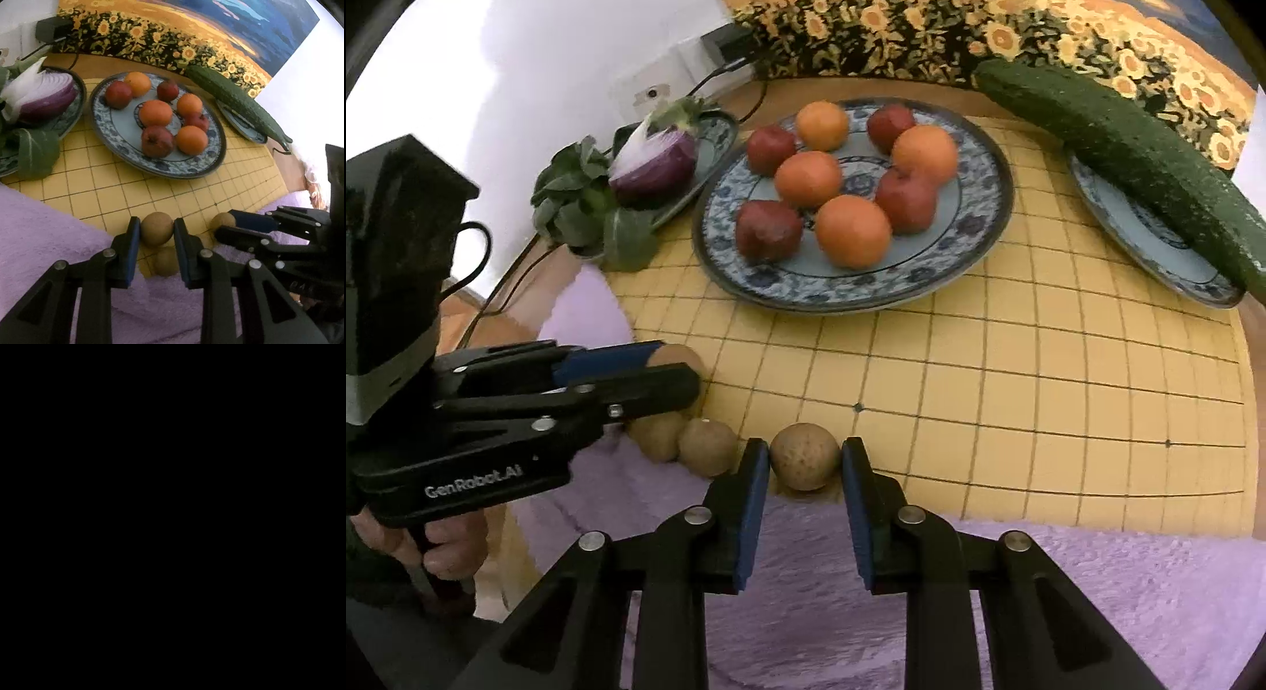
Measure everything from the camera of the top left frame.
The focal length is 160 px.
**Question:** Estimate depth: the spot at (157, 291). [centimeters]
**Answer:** 10.0 centimeters

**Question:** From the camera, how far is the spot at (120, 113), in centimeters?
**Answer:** 17.0 centimeters

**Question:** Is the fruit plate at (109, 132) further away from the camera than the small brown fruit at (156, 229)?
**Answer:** yes

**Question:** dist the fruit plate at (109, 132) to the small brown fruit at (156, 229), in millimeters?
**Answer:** 101 millimeters

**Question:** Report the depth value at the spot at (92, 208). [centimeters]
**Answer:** 11.9 centimeters

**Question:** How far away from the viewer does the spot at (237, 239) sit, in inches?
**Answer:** 4.9 inches

